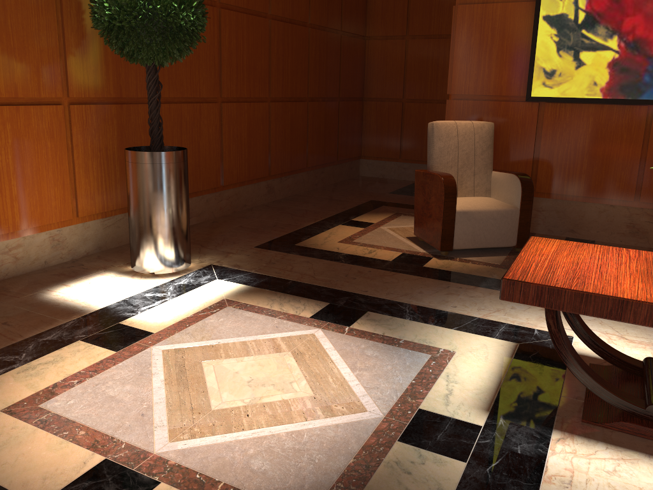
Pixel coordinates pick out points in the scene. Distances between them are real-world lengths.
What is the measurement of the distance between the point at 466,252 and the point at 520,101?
58.3 inches

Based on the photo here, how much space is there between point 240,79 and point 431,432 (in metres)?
4.02

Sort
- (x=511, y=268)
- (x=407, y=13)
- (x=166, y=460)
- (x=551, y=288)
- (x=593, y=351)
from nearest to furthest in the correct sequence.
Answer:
(x=166, y=460)
(x=551, y=288)
(x=511, y=268)
(x=593, y=351)
(x=407, y=13)

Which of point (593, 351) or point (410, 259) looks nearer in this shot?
point (593, 351)

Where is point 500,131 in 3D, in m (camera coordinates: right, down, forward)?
(1.51, -0.79, 4.91)

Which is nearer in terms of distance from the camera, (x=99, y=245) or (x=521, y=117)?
(x=99, y=245)

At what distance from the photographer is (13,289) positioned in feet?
10.9

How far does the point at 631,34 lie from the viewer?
14.0 feet

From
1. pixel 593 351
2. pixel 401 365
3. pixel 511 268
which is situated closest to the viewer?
pixel 511 268

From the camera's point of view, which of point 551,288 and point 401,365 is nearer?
point 551,288

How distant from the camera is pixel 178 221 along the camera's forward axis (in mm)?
3641

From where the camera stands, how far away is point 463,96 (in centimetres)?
501

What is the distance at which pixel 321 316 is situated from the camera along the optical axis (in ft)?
9.94

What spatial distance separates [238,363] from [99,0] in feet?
7.35

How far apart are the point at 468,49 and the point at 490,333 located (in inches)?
115

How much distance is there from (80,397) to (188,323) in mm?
761

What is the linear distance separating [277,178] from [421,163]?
92.8 inches

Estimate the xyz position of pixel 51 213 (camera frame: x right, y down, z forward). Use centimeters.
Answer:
(-178, -6, 366)

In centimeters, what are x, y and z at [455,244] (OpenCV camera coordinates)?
(96, 16, 418)

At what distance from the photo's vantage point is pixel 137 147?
3.76 meters

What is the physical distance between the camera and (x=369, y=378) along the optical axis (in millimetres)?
2384

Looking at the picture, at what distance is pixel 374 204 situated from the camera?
605 cm

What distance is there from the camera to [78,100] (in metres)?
3.75
